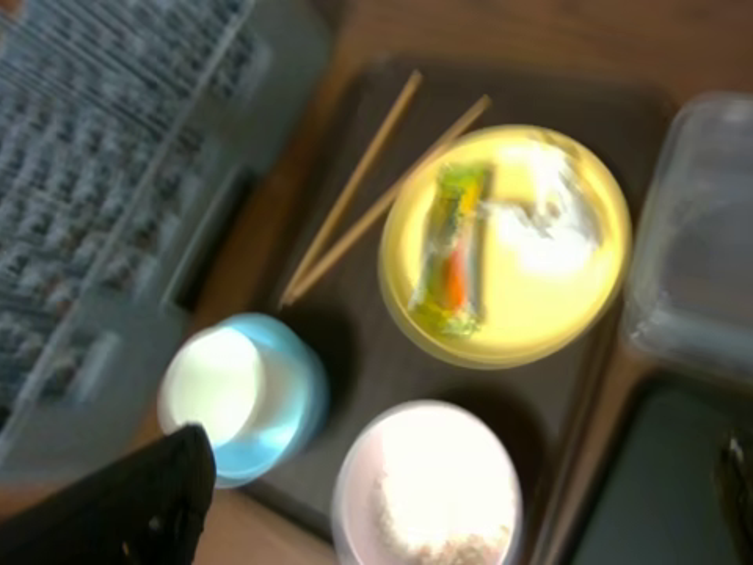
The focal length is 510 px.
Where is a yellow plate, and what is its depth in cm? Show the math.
Location: (540, 308)
Edge pixels: (397, 323), (609, 174)
Size in the image = √((609 - 397)² + (323 - 174)²) = 259 px
Physical size ≈ 19.8 cm
Depth = focal length × physical size / size in the image = 510 × 19.8 / 259 = 39.0 cm
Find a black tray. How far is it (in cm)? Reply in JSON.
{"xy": [526, 399], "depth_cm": 36.7}
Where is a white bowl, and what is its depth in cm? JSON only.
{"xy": [429, 444], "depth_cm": 36.6}
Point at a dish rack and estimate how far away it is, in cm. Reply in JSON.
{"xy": [76, 244], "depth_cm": 49.7}
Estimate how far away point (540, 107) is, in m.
0.433
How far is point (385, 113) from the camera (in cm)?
48.3
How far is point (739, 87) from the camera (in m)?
0.391
